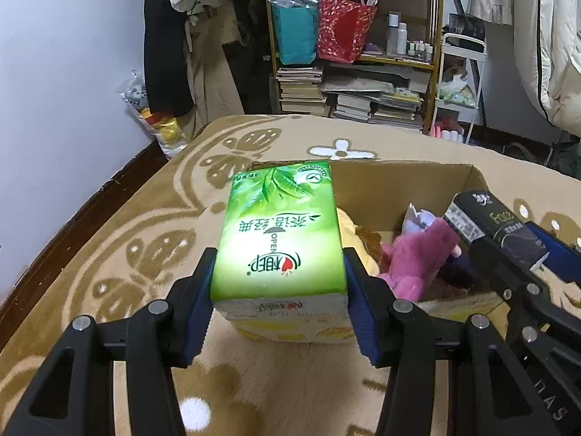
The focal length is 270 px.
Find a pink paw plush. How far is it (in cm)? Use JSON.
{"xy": [417, 255], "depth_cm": 19.2}
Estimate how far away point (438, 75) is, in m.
0.893
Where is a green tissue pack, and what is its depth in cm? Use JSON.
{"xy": [277, 285], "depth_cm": 9.2}
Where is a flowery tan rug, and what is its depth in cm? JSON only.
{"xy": [258, 405], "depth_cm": 18.9}
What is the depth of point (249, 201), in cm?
12.5
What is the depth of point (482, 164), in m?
0.420
